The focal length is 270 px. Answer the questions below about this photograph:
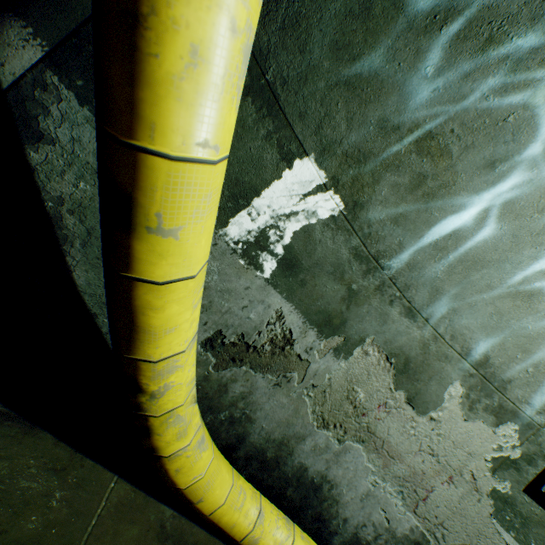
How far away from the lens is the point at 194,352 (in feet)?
5.24

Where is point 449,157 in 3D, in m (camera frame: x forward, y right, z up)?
(2.17, 1.41, 0.91)

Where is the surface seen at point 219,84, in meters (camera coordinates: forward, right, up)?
(0.77, -0.15, 0.53)

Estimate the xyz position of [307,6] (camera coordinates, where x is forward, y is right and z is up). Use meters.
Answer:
(1.59, 0.21, 1.56)

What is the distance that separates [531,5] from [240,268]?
94.5 inches

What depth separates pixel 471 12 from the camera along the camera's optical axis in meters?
1.60

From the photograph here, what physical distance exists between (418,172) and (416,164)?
0.07m

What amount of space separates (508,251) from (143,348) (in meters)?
3.05

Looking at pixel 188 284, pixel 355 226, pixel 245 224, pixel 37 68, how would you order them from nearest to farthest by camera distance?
pixel 188 284
pixel 37 68
pixel 245 224
pixel 355 226

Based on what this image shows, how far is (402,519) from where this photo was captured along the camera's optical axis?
279 cm

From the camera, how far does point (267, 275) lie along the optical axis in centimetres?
246

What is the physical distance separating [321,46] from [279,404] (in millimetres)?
3012

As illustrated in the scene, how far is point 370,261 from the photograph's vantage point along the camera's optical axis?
268 centimetres

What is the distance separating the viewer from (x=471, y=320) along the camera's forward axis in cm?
281

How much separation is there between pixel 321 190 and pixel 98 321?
2.02 meters

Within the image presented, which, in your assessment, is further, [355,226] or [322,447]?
[322,447]

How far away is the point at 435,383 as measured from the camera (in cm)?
293

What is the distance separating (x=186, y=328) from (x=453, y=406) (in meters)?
3.05

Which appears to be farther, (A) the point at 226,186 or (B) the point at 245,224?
(B) the point at 245,224

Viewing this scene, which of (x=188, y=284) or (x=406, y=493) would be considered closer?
(x=188, y=284)

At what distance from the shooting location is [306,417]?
9.47 ft

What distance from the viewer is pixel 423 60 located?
5.87 feet

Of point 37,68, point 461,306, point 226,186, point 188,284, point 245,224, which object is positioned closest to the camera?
point 188,284
